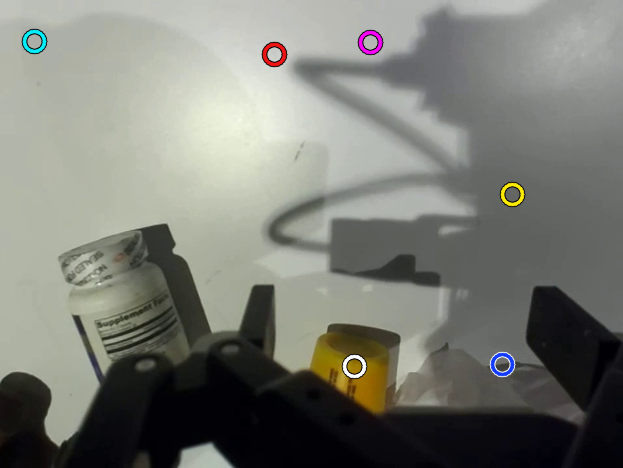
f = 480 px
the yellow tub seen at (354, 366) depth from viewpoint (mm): 223
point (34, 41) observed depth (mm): 237
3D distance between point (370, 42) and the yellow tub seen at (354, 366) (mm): 151
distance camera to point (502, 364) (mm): 253
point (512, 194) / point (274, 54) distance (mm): 133
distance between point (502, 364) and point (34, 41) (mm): 290
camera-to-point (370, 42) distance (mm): 221
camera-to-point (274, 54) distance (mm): 226
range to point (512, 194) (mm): 232
